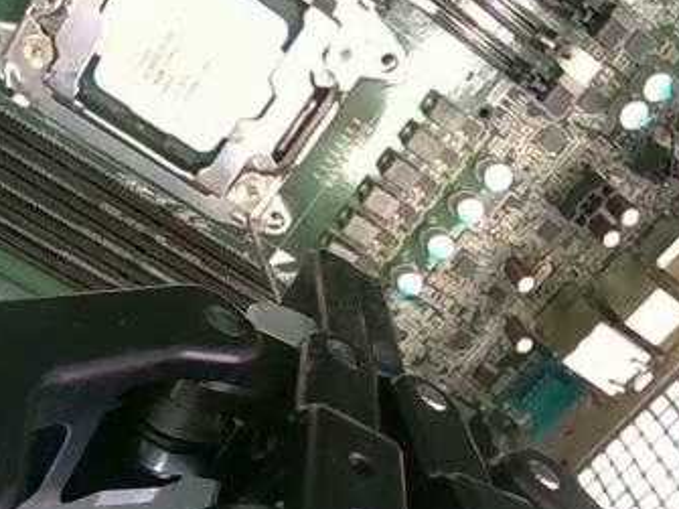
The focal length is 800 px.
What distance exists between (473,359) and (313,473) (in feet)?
0.652

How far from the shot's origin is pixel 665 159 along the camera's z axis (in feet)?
0.815

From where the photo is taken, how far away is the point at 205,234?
0.249 meters

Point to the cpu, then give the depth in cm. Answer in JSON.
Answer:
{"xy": [185, 45], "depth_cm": 22.0}

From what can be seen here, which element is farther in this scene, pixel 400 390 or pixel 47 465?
pixel 400 390

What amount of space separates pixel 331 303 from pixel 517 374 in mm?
156

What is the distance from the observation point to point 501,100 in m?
0.243

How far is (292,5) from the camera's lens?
0.223 meters

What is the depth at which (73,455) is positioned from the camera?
0.093 meters

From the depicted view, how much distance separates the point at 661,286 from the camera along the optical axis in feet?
0.793

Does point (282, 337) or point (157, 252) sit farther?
point (157, 252)

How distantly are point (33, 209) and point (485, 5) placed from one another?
0.143m

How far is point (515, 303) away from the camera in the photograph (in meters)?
0.270

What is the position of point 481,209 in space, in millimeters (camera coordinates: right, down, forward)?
(42, -13, 247)

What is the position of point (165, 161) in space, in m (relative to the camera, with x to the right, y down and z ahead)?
(-0.051, -0.027, 0.234)

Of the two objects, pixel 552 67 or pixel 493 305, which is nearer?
pixel 552 67

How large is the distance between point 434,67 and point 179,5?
0.073 meters

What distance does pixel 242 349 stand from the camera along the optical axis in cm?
10.8
